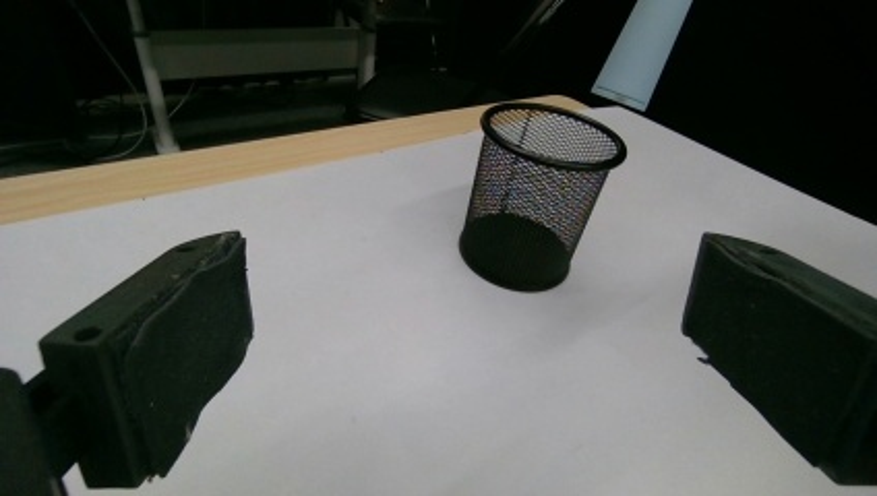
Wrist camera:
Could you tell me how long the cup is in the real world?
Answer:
Maybe 129 millimetres.
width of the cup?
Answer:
Probably around 75 millimetres.
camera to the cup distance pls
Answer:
248 millimetres, roughly.
